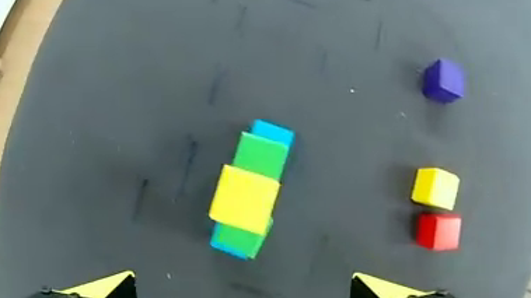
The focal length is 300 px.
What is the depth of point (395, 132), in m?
0.244
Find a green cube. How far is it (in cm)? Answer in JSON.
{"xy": [258, 155], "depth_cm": 18.9}
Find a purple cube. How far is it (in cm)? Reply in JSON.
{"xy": [444, 76], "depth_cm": 21.3}
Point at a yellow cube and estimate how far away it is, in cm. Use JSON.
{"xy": [245, 197], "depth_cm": 15.9}
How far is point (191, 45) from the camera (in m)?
0.252
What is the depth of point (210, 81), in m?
0.251
